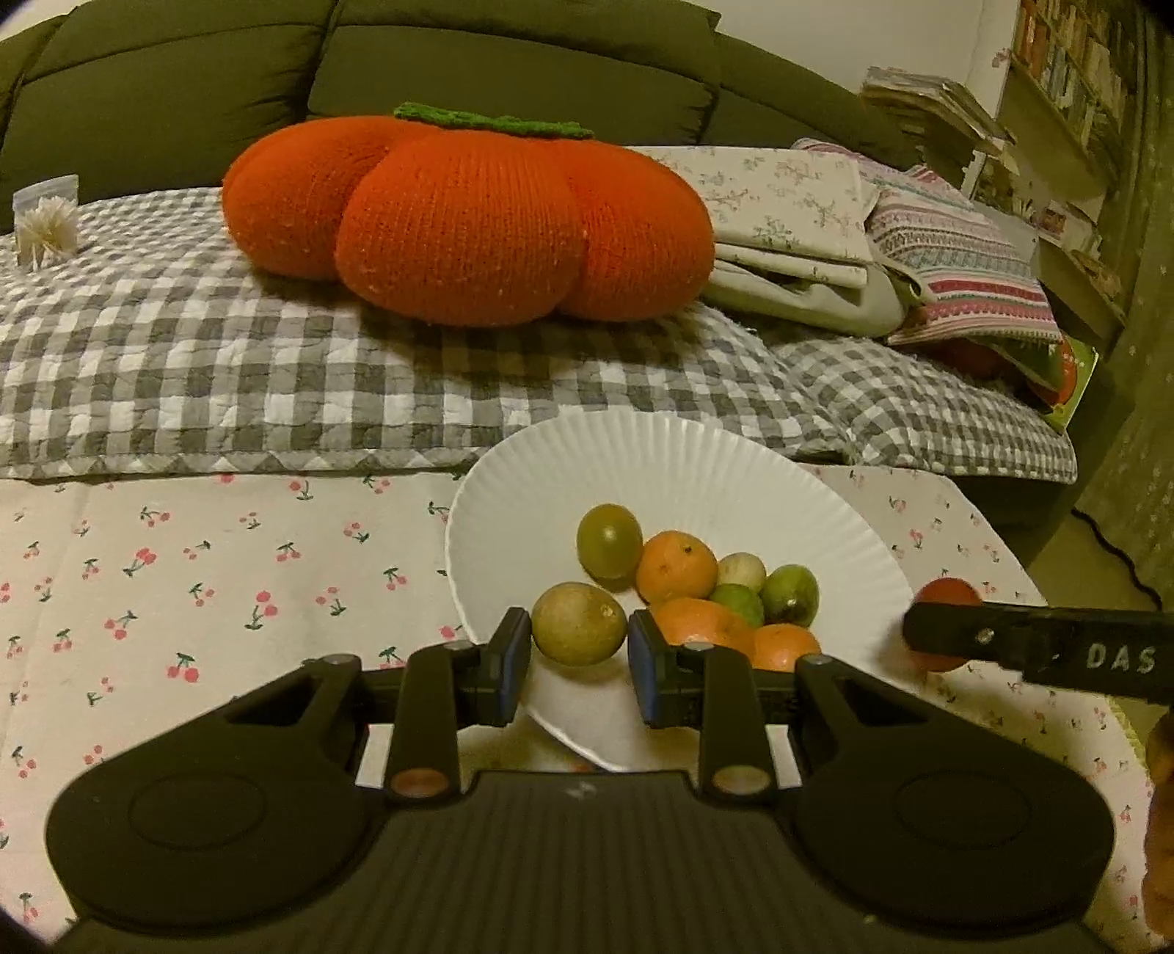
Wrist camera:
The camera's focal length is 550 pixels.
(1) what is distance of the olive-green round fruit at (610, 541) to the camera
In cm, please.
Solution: 22.7 cm
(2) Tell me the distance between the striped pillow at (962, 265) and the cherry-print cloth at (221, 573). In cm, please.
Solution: 73.3 cm
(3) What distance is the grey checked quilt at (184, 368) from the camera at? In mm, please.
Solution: 224 mm
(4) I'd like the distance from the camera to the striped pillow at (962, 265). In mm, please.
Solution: 486 mm
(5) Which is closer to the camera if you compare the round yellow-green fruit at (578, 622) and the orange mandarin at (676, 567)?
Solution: the round yellow-green fruit
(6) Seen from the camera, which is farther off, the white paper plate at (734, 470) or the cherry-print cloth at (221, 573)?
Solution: the white paper plate
